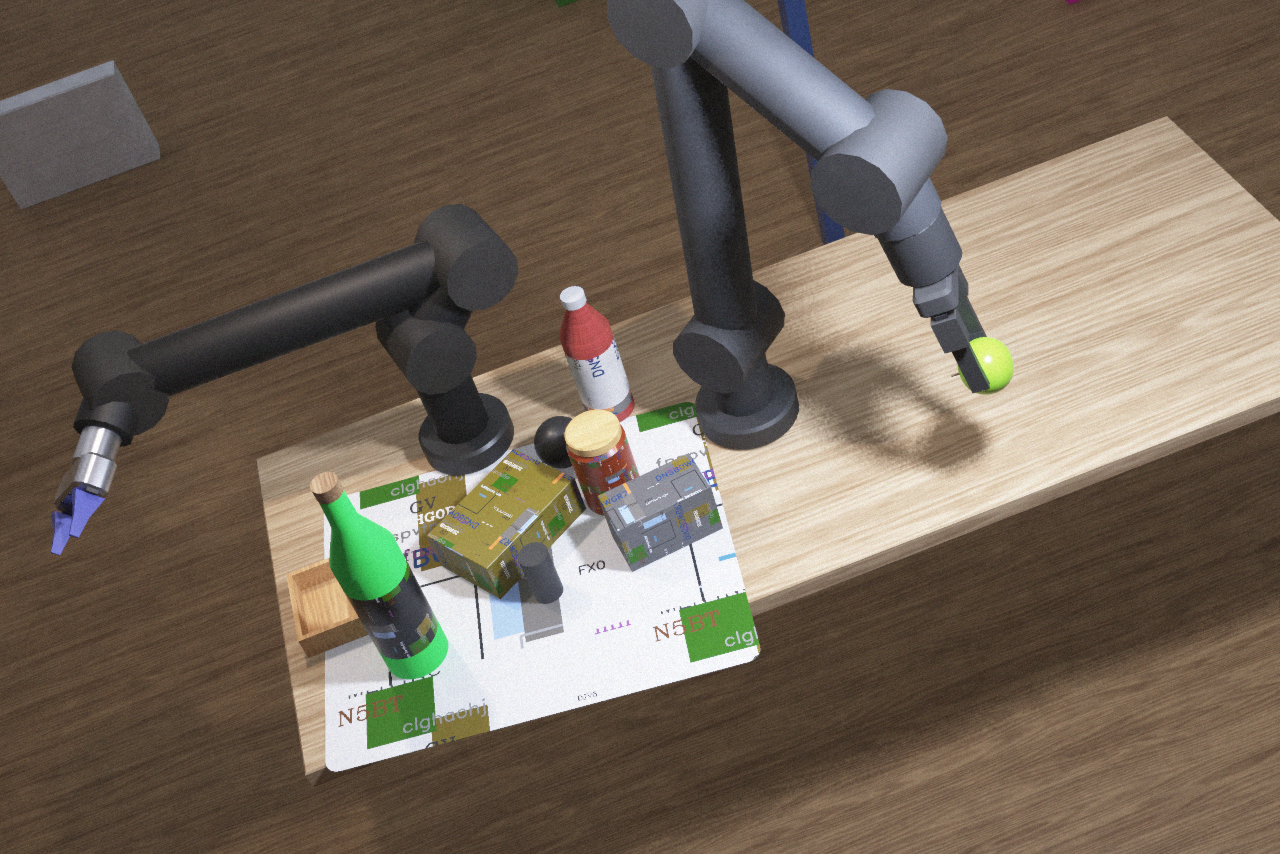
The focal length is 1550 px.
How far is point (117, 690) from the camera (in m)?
2.850
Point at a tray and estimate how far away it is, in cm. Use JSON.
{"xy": [321, 610], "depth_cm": 189.7}
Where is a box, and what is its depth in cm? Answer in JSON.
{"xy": [661, 512], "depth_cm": 178.7}
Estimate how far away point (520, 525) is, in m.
1.843
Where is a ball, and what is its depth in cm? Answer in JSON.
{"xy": [553, 442], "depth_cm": 193.0}
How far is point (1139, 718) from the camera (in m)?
2.340
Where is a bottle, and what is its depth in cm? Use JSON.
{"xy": [380, 585], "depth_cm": 167.9}
